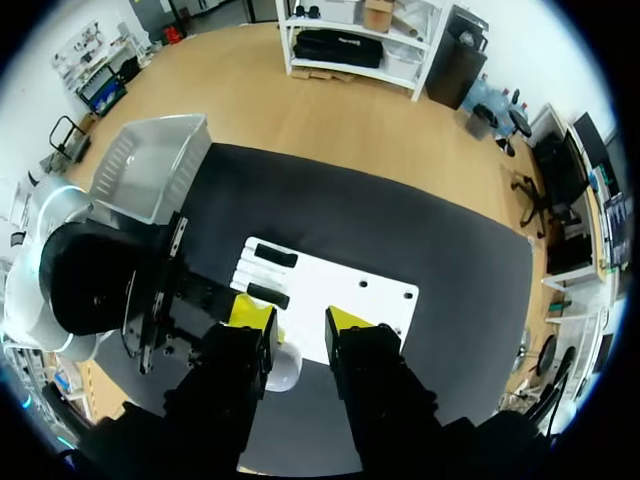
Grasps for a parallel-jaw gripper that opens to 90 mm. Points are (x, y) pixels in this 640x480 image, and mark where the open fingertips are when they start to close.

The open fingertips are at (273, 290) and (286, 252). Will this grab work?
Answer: No

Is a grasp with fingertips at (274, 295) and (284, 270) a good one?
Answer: No

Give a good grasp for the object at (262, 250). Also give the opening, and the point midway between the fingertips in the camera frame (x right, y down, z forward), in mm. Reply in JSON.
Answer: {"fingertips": [[273, 270], [281, 245]], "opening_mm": 42, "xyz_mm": [-47, 39, 326]}

